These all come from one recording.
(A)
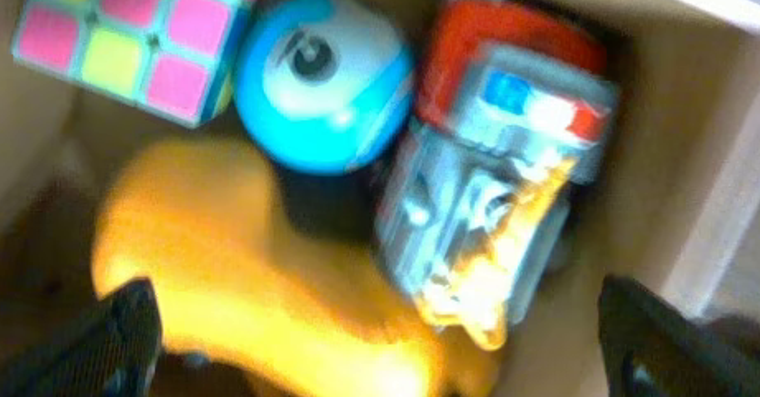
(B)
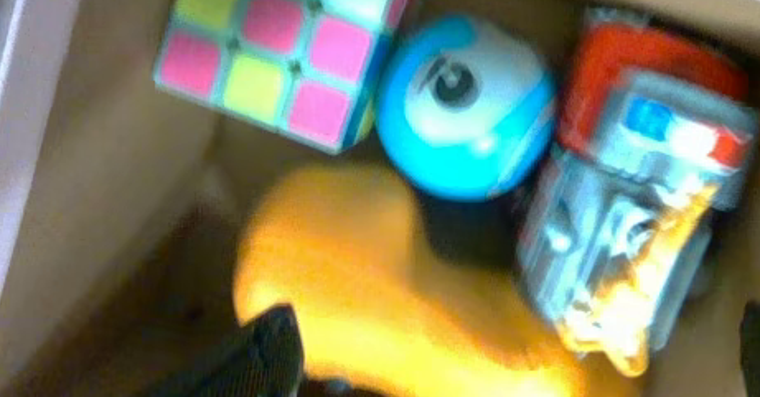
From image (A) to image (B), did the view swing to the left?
Yes.
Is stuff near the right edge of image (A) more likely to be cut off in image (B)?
Yes.
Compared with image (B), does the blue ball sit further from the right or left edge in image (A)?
Right.
